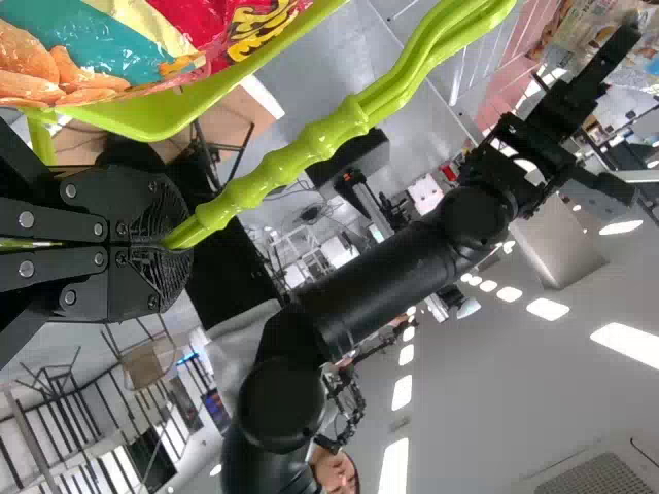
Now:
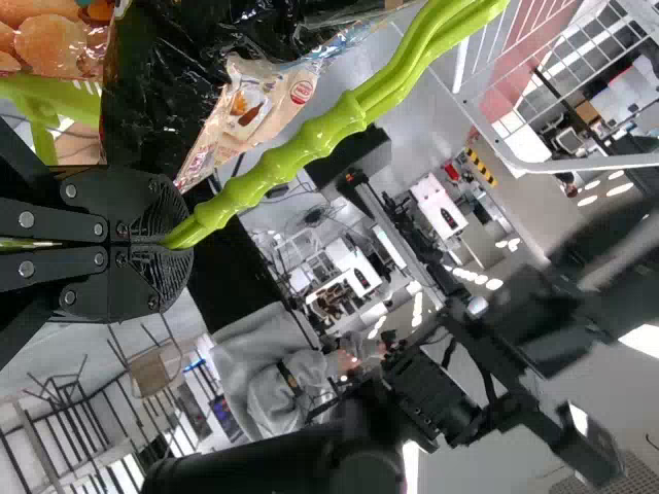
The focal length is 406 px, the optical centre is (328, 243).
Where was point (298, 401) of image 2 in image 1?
hidden
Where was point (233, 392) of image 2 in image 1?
[225, 387]
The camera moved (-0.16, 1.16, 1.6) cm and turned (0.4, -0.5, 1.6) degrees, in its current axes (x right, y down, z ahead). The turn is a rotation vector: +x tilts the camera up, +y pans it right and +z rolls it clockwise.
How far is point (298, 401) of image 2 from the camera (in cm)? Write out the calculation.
Match in image 1: hidden, so can't triangulate
Depth ≈ 144.1 cm
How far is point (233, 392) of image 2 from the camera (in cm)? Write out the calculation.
Match in image 1: (225, 387)
Lens distortion: small
Without the rotation = (225, 387) rotated by (-0.4, 0.5, -1.6) degrees = (233, 393)
Parallax in y = 393 - 392 = 1 px, too small to triangulate
Depth ≈ 148.8 cm
